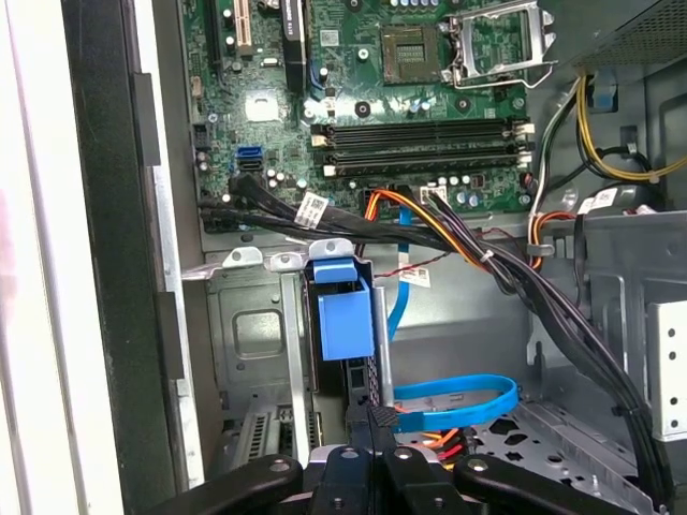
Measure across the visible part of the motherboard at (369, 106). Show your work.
True size ~ 24.3 cm
Edge pixels: (190, 106), (525, 106)
Size in pixels = 525 - 190 = 335 px
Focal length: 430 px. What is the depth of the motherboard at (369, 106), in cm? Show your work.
Depth = focal length * true size / size in pixels = 430 * 24.3 / 335 = 31.2 cm
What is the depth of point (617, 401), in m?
0.216
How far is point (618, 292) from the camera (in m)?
0.244
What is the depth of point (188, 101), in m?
0.291
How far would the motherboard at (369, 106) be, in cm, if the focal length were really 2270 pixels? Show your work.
Depth = focal length * true size / size in pixels = 2270 * 24.3 / 335 = 164.7 cm
